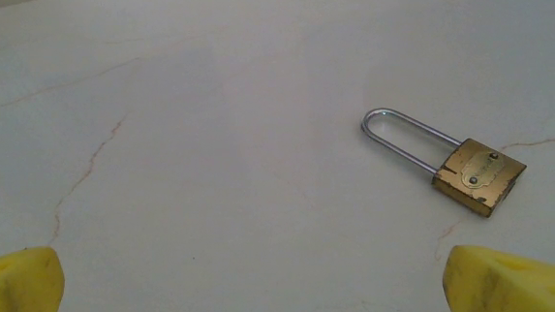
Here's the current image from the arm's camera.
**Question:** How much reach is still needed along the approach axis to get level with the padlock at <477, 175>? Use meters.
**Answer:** 0.068 meters

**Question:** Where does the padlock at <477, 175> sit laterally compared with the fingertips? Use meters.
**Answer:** Right 0.097 meters

